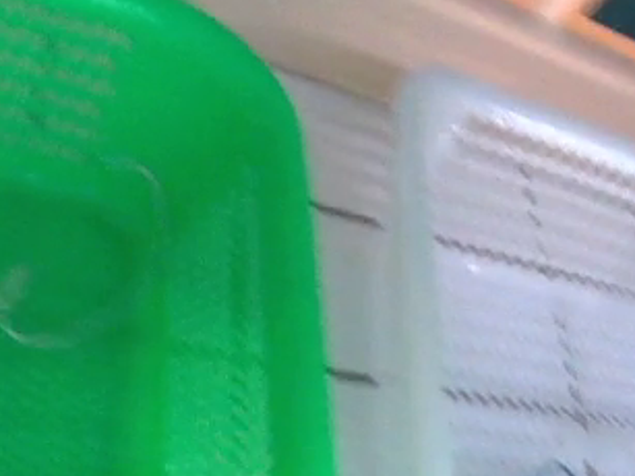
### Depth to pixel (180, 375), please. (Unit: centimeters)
Approximately 32.5 cm

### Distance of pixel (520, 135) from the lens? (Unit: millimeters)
Approximately 408 mm

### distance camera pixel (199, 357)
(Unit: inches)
Approximately 12.4 in

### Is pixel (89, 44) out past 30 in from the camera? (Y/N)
N

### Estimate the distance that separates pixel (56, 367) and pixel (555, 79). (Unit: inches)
Approximately 13.4 in

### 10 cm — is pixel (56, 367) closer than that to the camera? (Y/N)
N

